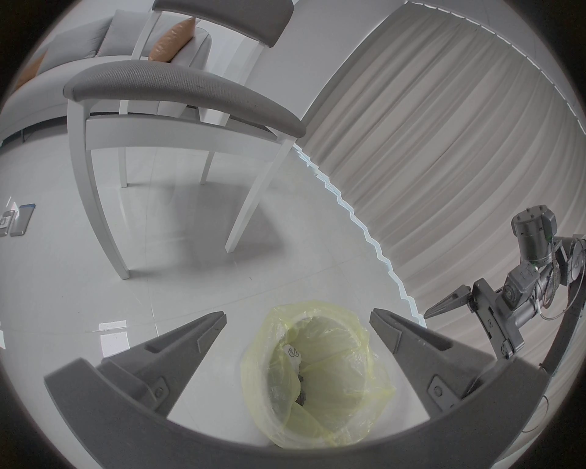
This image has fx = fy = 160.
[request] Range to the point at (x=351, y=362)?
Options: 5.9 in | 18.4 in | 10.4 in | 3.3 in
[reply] 10.4 in
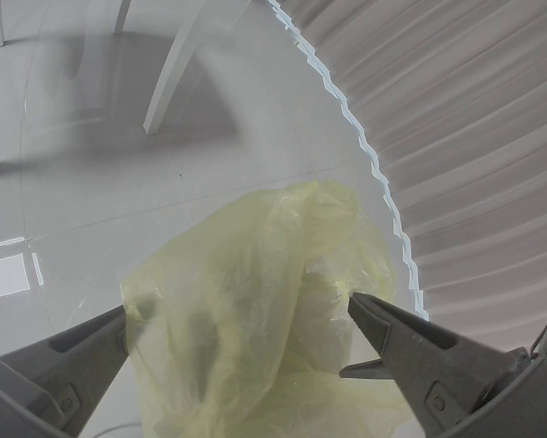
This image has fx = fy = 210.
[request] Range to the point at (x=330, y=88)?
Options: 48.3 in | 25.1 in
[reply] 48.3 in
